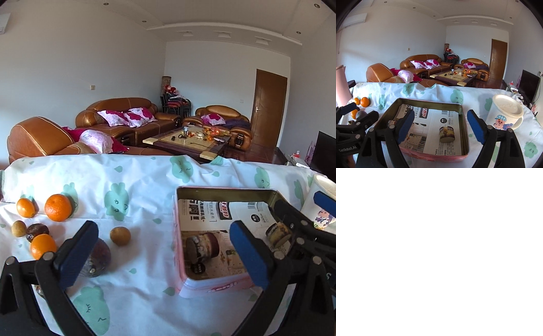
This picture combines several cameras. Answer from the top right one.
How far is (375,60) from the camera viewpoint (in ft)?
5.285

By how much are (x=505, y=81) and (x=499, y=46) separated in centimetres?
182.0

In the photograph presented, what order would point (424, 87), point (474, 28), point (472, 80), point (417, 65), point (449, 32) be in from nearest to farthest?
point (424, 87) < point (472, 80) < point (417, 65) < point (474, 28) < point (449, 32)

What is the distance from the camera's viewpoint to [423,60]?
2.842 m

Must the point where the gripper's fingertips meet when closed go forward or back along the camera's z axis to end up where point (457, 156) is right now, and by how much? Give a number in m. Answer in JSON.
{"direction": "back", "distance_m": 0.038}

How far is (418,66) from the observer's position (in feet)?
7.346

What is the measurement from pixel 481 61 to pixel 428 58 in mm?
2493

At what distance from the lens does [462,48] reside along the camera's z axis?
12.505 ft

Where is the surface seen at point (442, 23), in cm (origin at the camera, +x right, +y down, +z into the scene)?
(9.8, -367.4, 335.6)

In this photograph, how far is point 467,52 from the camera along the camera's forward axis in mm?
3776

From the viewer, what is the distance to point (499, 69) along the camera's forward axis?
10.585ft

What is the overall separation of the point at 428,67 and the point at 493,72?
10.808ft

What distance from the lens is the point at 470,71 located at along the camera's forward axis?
197.0 centimetres

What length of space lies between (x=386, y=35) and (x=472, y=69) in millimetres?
3379

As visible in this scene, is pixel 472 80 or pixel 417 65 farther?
pixel 417 65

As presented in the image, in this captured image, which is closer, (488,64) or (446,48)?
(488,64)

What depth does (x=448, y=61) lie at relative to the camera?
3919 mm

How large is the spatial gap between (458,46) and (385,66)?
3.954 meters

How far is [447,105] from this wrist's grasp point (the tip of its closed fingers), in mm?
102

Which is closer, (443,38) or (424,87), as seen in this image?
(424,87)

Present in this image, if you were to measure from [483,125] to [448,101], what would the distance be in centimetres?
18.3

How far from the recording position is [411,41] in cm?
243.4

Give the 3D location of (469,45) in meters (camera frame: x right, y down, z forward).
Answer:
(1.564, -2.326, 3.581)

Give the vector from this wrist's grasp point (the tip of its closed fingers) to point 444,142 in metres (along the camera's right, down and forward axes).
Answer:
(0.009, 0.083, 0.021)

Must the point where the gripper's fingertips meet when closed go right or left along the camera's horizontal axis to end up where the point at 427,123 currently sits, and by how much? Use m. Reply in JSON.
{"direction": "left", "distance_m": 0.037}

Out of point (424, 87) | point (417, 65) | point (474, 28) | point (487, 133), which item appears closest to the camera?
point (487, 133)

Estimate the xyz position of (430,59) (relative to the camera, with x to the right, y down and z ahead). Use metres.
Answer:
(-0.378, -1.165, 2.998)
